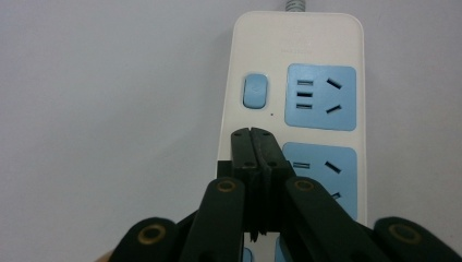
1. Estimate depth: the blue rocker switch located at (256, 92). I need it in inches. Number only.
4.9
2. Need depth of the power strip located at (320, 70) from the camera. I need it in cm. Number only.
12.4
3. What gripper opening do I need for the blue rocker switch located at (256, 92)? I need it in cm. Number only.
1.1
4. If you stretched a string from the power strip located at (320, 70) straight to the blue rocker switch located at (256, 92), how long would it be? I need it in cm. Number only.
3.6
